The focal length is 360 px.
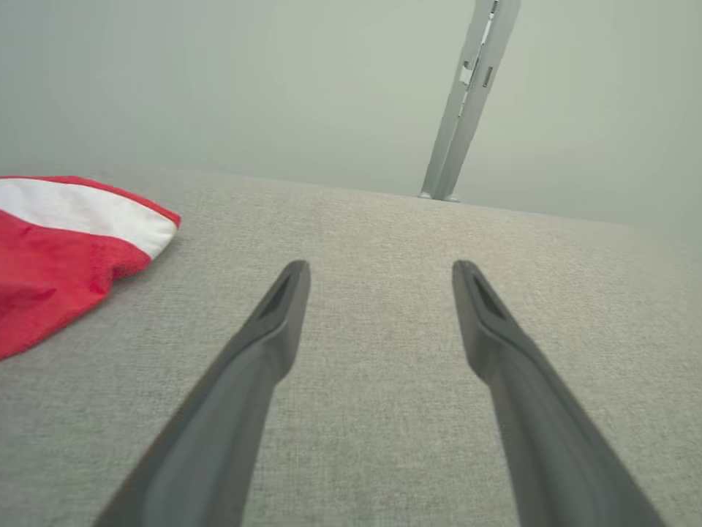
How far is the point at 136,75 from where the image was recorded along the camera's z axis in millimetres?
581

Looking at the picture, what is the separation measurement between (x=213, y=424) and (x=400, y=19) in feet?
2.194

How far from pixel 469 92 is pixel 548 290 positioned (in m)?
0.484

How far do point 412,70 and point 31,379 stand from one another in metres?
0.648

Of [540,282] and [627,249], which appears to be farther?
[627,249]

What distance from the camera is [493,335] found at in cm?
7.8

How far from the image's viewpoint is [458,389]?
214mm

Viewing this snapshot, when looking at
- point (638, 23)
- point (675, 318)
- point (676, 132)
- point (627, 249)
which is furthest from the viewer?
point (676, 132)

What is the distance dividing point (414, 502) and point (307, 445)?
5.7 cm

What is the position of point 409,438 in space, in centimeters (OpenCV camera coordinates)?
(3.1, 9.2, 18.8)

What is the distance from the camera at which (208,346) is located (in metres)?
0.212

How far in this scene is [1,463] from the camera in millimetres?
153

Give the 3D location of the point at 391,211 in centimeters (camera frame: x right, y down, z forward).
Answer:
(4.5, -5.7, 39.0)

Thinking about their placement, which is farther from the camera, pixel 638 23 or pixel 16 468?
pixel 638 23

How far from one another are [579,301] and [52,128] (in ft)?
2.731

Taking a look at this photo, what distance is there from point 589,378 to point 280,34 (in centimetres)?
62.3

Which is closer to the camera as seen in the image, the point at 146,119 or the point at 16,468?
the point at 16,468

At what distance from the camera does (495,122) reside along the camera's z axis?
680mm

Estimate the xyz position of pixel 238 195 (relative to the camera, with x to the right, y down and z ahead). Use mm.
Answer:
(-114, -70, 364)

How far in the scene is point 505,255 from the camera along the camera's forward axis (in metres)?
0.343

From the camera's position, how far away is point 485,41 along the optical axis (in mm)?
593

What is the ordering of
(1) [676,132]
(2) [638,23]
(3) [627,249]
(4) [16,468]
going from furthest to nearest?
(1) [676,132] → (2) [638,23] → (3) [627,249] → (4) [16,468]

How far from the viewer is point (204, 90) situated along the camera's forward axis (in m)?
0.605
